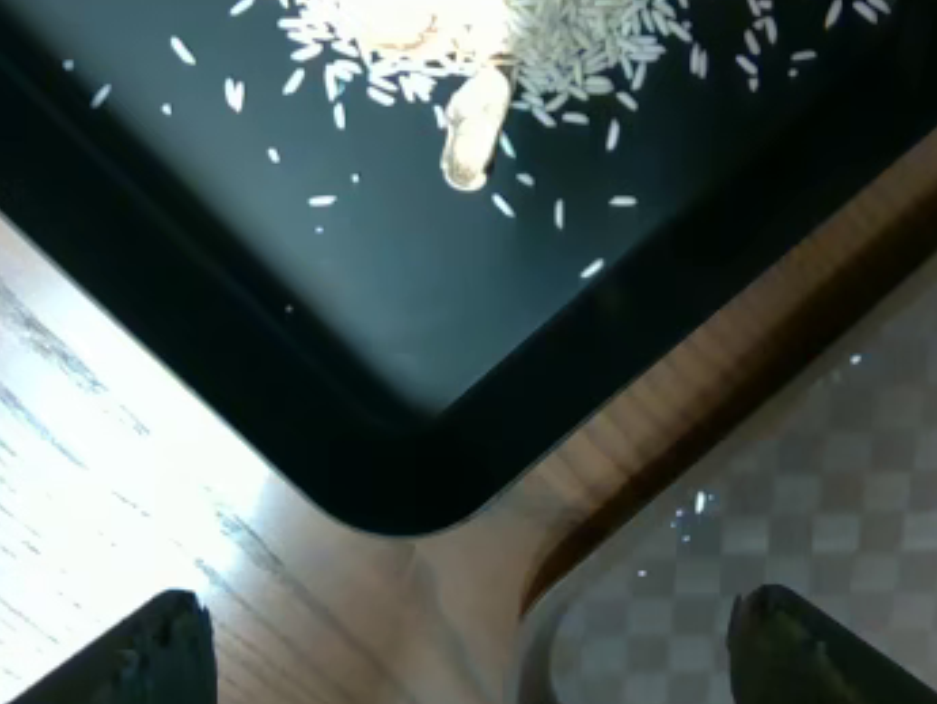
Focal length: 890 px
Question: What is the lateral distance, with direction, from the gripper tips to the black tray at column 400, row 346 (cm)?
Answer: left by 1.6 centimetres

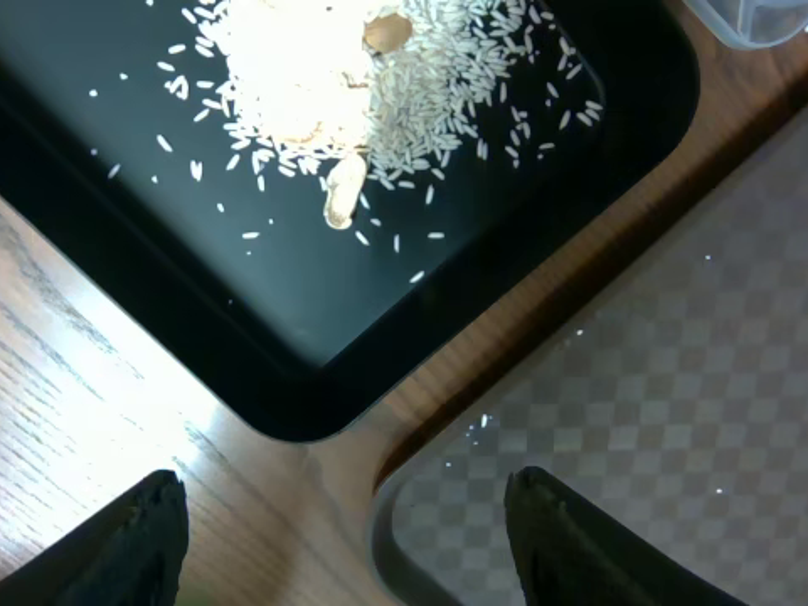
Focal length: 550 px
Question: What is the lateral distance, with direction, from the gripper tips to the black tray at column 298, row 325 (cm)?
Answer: left by 1.7 centimetres

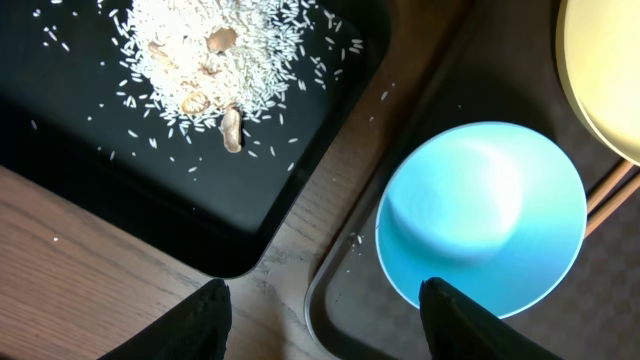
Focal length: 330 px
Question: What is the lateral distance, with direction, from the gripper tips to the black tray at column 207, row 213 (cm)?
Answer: left by 8.1 centimetres

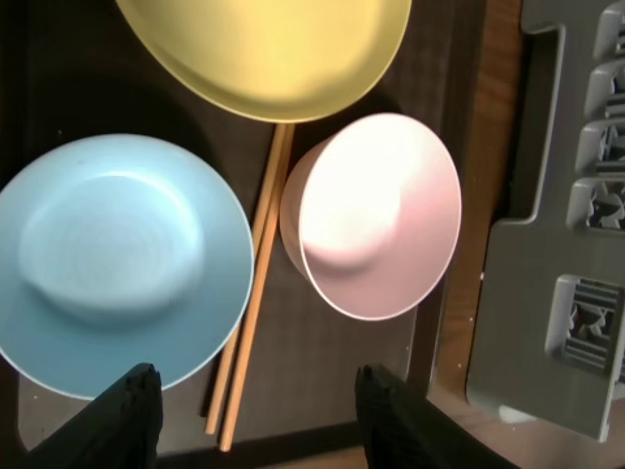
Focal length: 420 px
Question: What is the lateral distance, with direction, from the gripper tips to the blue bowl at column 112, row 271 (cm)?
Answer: left by 7.7 centimetres

